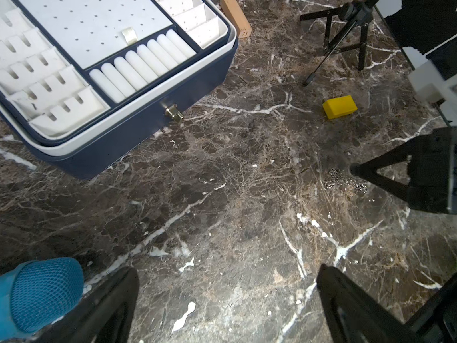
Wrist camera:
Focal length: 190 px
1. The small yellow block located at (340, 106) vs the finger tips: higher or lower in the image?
higher
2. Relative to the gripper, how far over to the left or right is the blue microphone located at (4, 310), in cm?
15.1 cm to the left
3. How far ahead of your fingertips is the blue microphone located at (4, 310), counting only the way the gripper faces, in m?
about 0.012 m
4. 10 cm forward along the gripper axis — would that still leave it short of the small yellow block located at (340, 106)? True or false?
true
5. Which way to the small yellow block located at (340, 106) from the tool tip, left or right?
right
